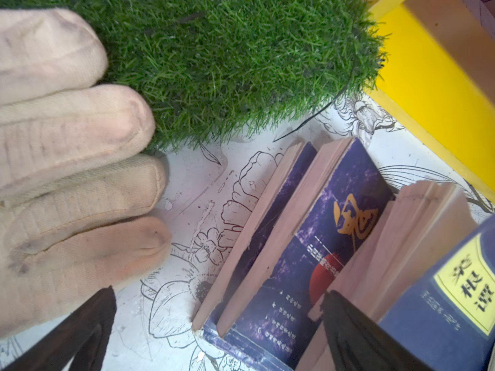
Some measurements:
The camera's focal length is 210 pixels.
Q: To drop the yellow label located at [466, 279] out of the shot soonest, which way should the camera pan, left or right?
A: left
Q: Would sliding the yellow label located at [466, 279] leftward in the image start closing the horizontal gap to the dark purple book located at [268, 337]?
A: yes
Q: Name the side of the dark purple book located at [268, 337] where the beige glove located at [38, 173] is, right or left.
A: left
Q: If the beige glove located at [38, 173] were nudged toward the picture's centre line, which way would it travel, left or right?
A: right
